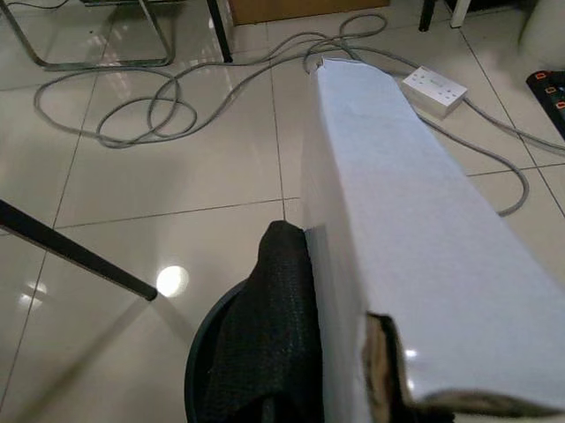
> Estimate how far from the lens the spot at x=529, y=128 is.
Estimated at 0.800 m.
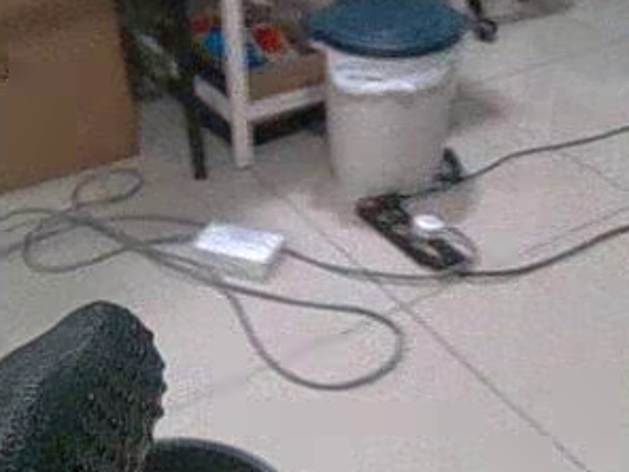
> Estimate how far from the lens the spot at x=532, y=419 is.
Estimated at 1.125 m.
